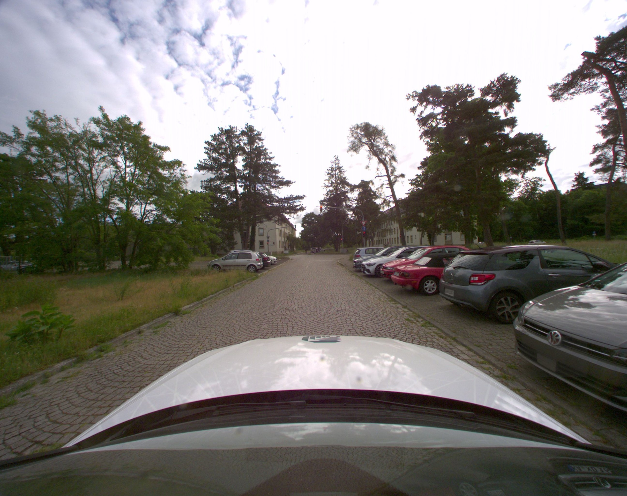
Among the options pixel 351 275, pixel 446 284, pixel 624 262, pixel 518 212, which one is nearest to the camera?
pixel 624 262

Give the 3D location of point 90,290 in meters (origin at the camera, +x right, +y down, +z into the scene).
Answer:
(-8.97, 1.72, 9.26)

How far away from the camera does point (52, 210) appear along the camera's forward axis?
13.9 m

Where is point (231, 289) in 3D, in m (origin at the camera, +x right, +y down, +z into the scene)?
(-3.67, 1.80, 9.98)

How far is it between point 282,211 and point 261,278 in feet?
71.9

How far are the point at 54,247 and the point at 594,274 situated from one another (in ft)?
76.9

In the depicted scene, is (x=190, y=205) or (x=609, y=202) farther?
(x=609, y=202)

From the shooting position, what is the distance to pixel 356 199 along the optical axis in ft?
181

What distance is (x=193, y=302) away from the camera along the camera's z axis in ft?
23.7

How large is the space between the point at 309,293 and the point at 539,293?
572 centimetres

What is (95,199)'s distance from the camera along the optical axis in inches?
540

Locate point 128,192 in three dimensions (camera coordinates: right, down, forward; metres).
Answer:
(-10.81, -3.04, 13.36)

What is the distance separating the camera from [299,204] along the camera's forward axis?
35.1 metres

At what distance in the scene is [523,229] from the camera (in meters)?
79.7

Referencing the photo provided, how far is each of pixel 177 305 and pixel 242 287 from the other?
3.97m

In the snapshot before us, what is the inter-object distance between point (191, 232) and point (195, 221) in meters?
2.74

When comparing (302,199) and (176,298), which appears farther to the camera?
(302,199)

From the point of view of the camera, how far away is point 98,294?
331 inches

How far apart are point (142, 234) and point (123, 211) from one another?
2.63 meters

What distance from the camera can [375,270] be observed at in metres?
11.8

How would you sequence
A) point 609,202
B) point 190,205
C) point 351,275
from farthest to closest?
point 609,202
point 190,205
point 351,275

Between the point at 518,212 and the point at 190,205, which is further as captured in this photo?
the point at 518,212

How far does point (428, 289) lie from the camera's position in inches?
287
